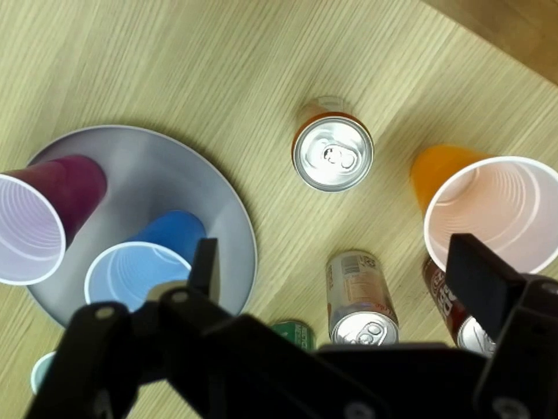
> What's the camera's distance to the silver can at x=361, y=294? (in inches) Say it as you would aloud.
Fourteen inches.
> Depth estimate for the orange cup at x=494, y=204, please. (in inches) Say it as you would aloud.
Fourteen inches.
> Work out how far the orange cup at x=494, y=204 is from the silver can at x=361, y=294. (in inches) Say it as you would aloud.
Five inches.
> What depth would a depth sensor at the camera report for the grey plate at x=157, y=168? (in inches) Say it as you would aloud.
Sixteen inches.
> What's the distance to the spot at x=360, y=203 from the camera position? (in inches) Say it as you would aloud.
Sixteen inches.
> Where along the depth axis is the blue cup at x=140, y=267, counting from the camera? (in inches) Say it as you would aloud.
Sixteen inches.
